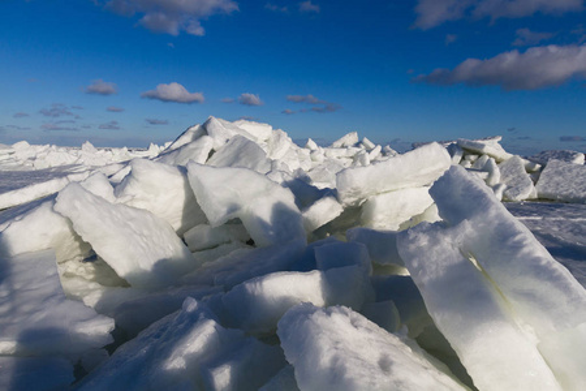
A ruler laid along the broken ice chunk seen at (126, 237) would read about 0.95 m.
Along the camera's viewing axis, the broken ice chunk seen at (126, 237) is 3.25 m out.
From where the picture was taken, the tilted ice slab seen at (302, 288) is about 2.52 m away.
